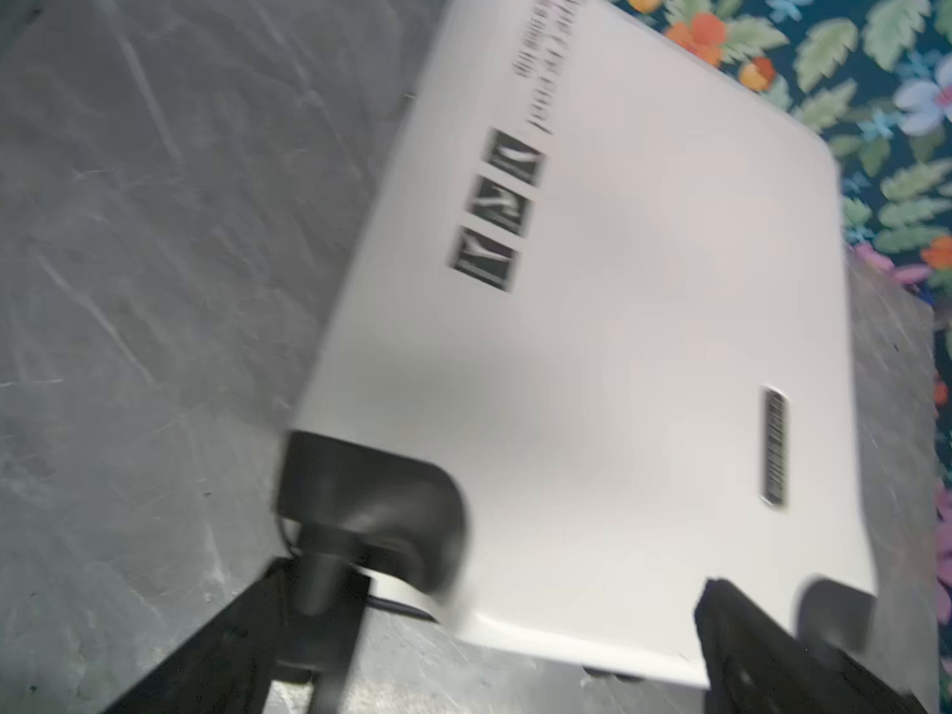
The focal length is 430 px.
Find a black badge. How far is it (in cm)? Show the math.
Location: (484, 256)
Endpoints: (456, 246), (511, 271)
Size in the image = √((511 - 456)² + (271 - 246)²) = 60 px
Real size ≈ 2.5 cm
Distance = focal length · real size / size in the image = 430 · 2.5 / 60 = 17.9 cm
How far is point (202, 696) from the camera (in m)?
0.067
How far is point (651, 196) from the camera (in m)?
0.224
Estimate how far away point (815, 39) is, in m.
0.456
